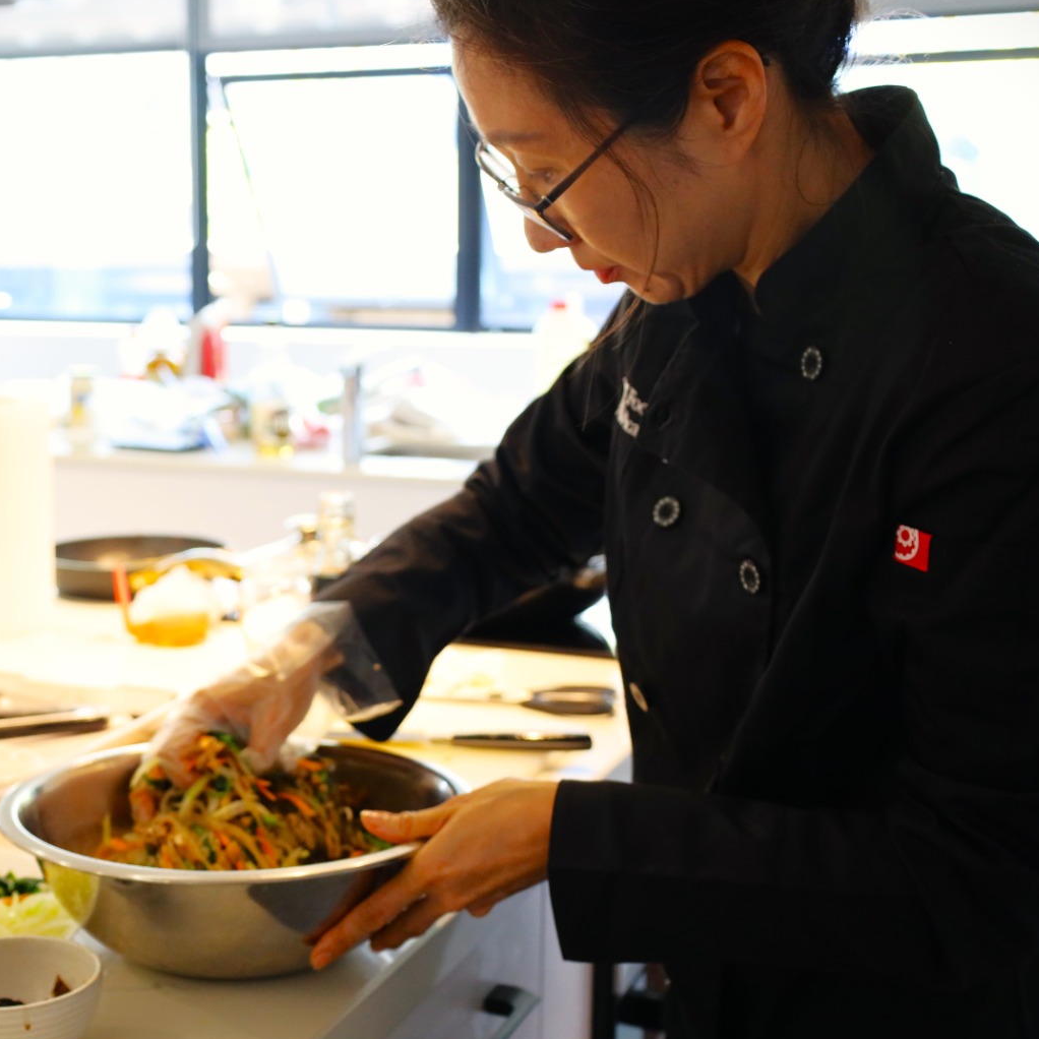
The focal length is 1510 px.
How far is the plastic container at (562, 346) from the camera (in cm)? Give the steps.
Opposite edges: (597, 326), (533, 393)
Physical span ~ 20.9 cm
Apparent span = sqrt((597 - 533)**2 + (393 - 326)**2) = 93 px
Depth = focal length * physical span / apparent span = 1510 * 20.9 / 93 = 339.3 cm
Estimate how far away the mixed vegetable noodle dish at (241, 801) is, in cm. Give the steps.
Opposite edges: (98, 845), (387, 845)
Physical span ~ 21.7 cm
Apparent span = 387 - 98 = 289 px
Depth = focal length * physical span / apparent span = 1510 * 21.7 / 289 = 113.4 cm
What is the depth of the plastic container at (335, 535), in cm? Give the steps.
Opposite edges: (325, 491), (318, 592)
Physical span ~ 14.3 cm
Apparent span = sqrt((325 - 318)**2 + (592 - 491)**2) = 101 px
Depth = focal length * physical span / apparent span = 1510 * 14.3 / 101 = 213.8 cm
